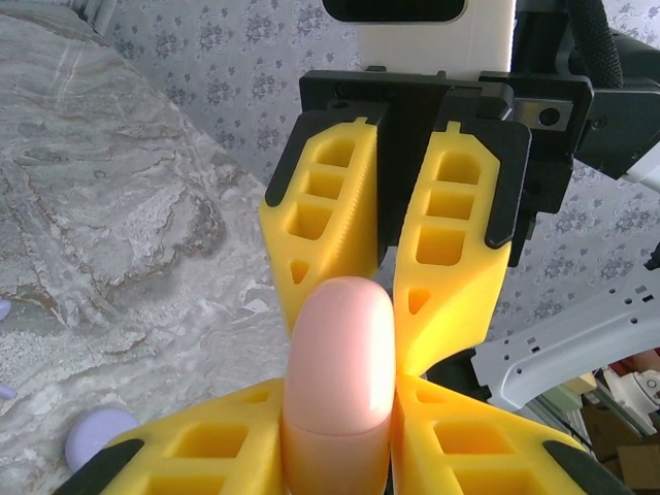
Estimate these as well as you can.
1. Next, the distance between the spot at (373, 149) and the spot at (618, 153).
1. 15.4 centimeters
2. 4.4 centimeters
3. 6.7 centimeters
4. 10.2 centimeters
1
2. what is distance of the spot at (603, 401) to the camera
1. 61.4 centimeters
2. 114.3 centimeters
2
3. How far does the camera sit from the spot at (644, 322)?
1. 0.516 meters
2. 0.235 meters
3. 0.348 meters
3
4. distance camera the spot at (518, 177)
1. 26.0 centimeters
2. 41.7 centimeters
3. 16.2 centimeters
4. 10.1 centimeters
4
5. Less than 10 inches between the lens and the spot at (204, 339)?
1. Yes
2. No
2
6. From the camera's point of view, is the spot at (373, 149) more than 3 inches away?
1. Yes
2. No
1
